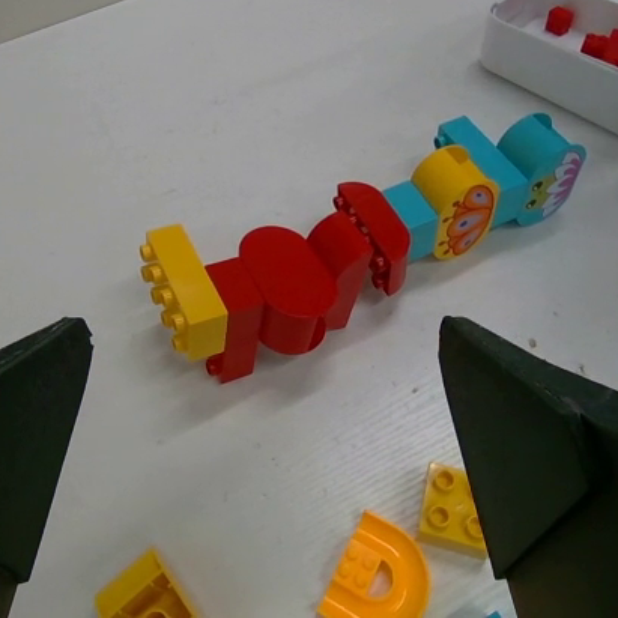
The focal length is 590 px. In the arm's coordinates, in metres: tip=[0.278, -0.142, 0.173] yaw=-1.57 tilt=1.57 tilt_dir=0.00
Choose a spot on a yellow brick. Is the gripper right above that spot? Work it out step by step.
Yellow brick: pixel (196, 316)
Where the gripper would land: (308, 519)
Offset right in the image ≈ -0.044 m
Offset up in the image ≈ 0.069 m
Image right, in the arm's axes = (cos(yaw), sin(yaw)) = (cos(-1.57), sin(-1.57)) = (0.001, -1.000)
Image up, in the arm's axes = (-sin(yaw), cos(yaw)) = (1.000, 0.001)
Move = offset right × image right + offset up × image up = -0.044 × (0.001, -1.000) + 0.069 × (1.000, 0.001) = (0.069, 0.044) m
New position = tip + move = (0.278, -0.142) + (0.069, 0.044) = (0.347, -0.098) m
Distance to move = √(0.069² + 0.044²) = 0.082 m
Lined up (within 0.02 m)? 0.082 ≥ 0.02, so no
